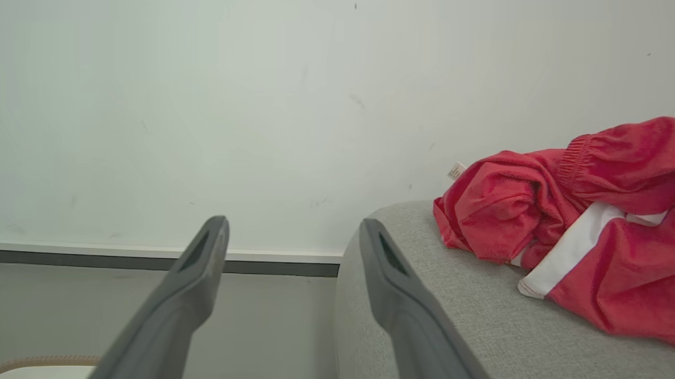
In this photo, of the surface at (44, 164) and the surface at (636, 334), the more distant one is the surface at (44, 164).
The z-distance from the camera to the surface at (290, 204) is 29.4 in.
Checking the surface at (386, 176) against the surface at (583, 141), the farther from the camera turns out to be the surface at (386, 176).
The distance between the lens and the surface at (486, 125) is 27.7 in.
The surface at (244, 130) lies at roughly 26.3 in from the camera.
